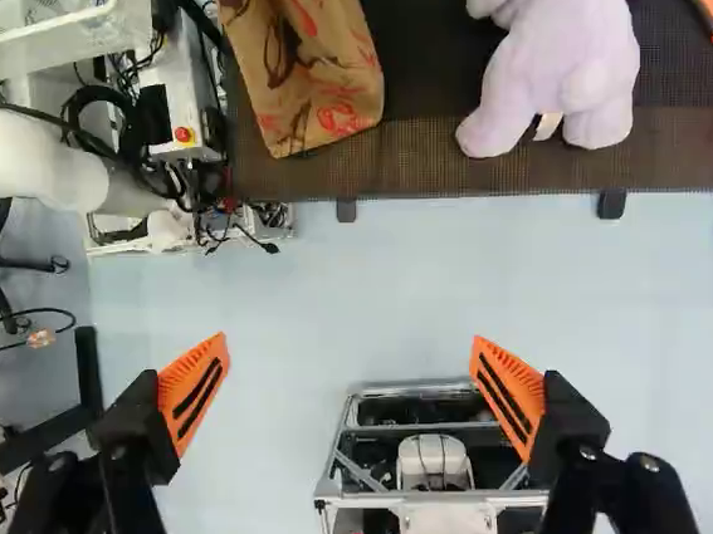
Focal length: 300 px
farther from viewpoint the surface at x=125, y=321 vs the bag at pixel x=320, y=78: the surface at x=125, y=321
farther from viewpoint the surface at x=469, y=184 vs the surface at x=102, y=292: the surface at x=102, y=292
farther from viewpoint the surface at x=23, y=81 vs the surface at x=602, y=106: the surface at x=23, y=81
measured depth of the surface at x=165, y=288: 1256 mm
camera range to the surface at x=288, y=436: 1195 mm
the surface at x=288, y=436 to the bag at pixel x=320, y=78 dist: 1279 mm
